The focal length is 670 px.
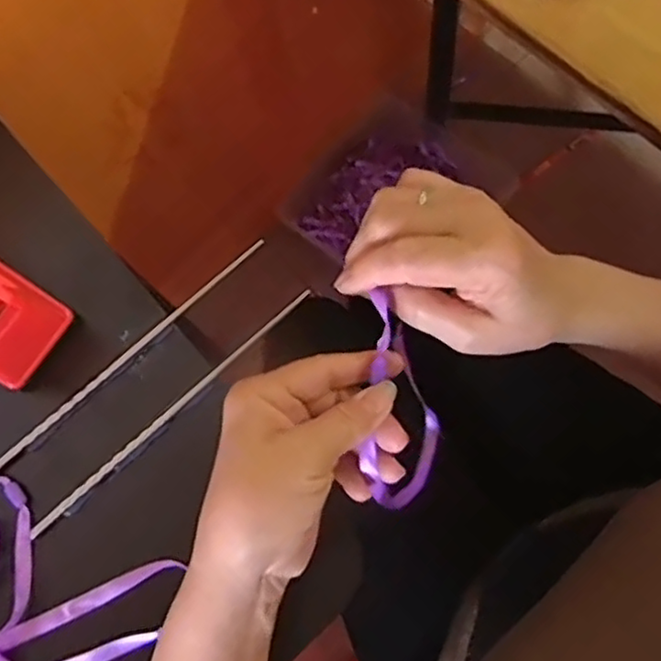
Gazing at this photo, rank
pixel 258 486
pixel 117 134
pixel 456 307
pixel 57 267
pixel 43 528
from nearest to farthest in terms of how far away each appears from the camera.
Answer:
pixel 258 486 → pixel 456 307 → pixel 43 528 → pixel 57 267 → pixel 117 134

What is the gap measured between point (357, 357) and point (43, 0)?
45.4cm

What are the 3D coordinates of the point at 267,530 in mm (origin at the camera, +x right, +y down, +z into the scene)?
(-27, 85, 292)

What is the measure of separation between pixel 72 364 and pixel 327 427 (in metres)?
0.220

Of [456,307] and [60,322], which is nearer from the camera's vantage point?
[456,307]

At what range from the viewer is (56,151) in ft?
2.196

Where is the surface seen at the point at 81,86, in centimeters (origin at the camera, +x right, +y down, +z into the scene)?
(-25.1, -24.5, 64.9)

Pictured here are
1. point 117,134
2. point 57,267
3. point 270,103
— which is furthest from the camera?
point 270,103

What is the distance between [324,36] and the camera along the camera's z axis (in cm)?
90.1

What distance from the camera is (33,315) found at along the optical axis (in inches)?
15.78

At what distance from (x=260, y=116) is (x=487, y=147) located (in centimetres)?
45.5

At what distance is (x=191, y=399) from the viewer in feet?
1.396

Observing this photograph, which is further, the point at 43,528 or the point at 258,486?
the point at 43,528

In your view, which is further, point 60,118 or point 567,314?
point 60,118

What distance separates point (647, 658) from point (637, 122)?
34.7cm

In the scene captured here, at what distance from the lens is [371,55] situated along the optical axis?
3.204ft

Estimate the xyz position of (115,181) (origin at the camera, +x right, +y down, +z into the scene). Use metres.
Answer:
(-0.252, -0.175, 0.766)

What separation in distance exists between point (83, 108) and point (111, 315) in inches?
8.49

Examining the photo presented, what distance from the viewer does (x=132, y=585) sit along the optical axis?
1.343 feet

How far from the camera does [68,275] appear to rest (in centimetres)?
65.5

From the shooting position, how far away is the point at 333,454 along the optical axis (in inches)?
12.43

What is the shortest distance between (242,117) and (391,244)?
2.178 feet

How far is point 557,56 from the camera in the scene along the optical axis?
0.488 m
